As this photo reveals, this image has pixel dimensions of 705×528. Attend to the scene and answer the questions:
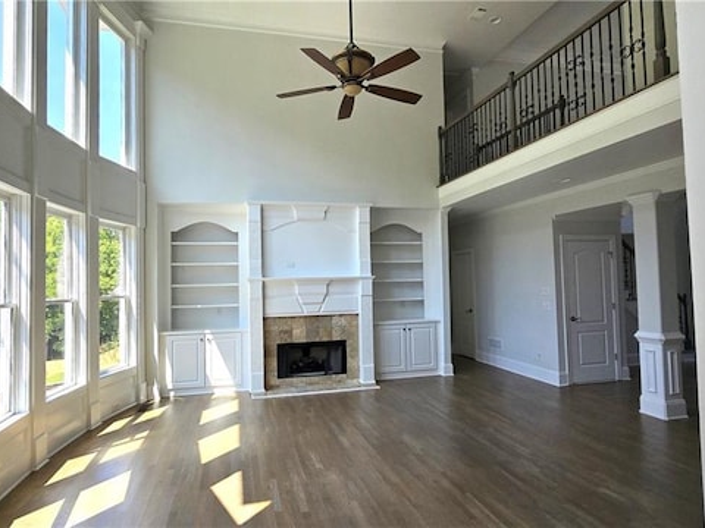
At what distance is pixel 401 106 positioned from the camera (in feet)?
21.9

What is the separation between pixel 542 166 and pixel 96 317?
4.92m

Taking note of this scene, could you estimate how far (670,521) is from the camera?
277 cm

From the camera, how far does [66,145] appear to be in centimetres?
392

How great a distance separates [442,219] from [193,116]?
157 inches

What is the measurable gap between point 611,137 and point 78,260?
5.05 meters

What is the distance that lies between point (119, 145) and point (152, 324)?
2350 mm

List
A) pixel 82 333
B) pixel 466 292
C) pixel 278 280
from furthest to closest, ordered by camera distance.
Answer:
pixel 466 292 > pixel 278 280 > pixel 82 333

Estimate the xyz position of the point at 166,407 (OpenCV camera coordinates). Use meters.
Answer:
(-2.32, 1.78, 5.18)

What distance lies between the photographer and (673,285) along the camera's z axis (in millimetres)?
4993

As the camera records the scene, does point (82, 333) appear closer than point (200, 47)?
Yes

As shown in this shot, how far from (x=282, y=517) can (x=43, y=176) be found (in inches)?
132

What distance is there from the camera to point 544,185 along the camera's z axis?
17.5 ft

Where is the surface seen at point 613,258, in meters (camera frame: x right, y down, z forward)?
(3.77, -0.08, 6.54)

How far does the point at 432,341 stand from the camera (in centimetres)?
680

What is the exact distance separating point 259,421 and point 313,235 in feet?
8.85

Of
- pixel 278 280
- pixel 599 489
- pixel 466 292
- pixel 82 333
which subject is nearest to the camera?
pixel 599 489

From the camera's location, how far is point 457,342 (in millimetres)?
8652

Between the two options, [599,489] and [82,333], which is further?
[82,333]

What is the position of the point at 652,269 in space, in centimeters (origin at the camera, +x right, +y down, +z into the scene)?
(329, 6, 497)

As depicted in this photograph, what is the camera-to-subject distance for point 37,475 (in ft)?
10.7

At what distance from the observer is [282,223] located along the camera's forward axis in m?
6.06

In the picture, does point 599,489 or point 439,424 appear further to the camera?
point 439,424
